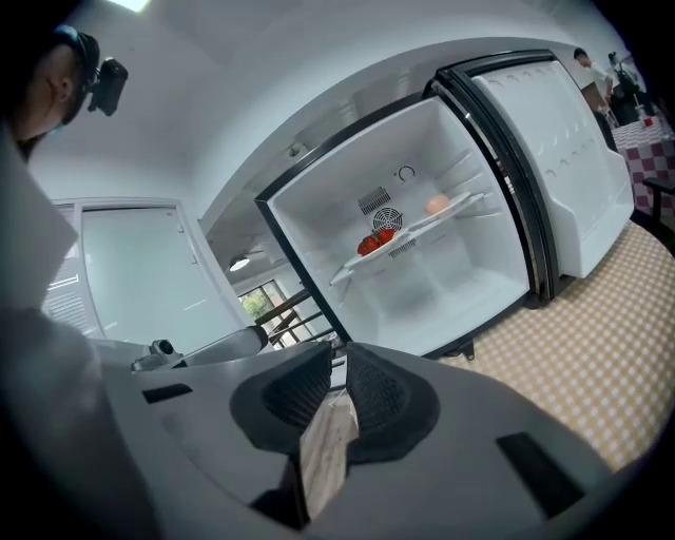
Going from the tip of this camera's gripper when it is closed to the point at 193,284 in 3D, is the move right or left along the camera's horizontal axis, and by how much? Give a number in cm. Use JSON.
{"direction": "left", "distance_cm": 120.3}

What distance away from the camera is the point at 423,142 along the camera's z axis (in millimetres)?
289

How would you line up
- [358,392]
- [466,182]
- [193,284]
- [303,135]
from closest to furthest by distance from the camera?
1. [358,392]
2. [466,182]
3. [193,284]
4. [303,135]

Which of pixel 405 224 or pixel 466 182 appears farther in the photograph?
pixel 405 224

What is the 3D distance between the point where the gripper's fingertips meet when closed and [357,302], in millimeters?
309

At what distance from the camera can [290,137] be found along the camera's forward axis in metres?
1.127

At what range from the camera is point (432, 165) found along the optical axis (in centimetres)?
32.6

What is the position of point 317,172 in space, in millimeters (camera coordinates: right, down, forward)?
(-38, -175, 262)

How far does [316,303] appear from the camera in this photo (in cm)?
30.0

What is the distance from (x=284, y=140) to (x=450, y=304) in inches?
63.86

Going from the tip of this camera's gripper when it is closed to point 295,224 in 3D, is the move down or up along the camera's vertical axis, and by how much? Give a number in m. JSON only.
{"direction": "up", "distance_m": 0.148}

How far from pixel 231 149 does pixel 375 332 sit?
1.764m

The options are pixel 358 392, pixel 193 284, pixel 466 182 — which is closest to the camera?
pixel 358 392

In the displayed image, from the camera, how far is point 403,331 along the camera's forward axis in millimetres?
380

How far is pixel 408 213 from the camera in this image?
417mm

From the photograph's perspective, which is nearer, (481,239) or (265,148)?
(481,239)

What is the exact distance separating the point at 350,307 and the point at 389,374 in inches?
11.48

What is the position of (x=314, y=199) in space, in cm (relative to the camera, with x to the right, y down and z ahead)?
(-5.8, -16.4, 35.8)

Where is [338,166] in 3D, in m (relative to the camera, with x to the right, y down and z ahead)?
(-0.002, -0.197, 0.274)

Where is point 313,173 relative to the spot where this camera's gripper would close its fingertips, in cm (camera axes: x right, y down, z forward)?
(-3.8, -22.4, 15.2)

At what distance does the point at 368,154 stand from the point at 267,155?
4.503 feet

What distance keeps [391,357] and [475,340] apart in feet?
1.137

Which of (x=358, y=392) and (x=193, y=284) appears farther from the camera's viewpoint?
(x=193, y=284)

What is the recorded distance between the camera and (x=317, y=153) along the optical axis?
0.235m

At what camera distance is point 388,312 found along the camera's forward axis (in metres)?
0.492

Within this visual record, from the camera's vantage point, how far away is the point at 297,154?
7.984 feet

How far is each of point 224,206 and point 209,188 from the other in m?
0.233
